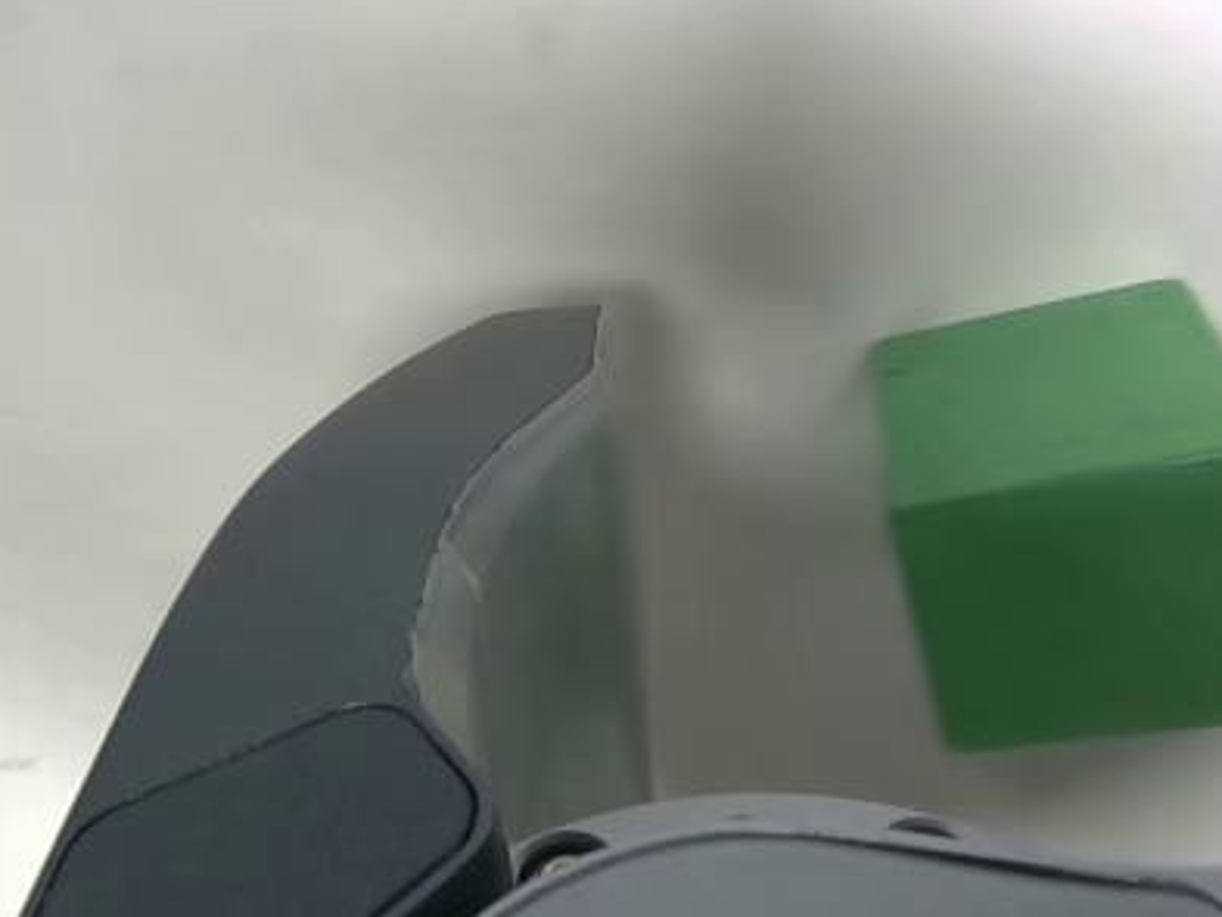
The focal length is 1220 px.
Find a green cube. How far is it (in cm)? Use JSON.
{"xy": [1083, 511], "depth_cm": 12.7}
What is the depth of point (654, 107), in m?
0.15
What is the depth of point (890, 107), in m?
0.15
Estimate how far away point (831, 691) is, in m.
0.20
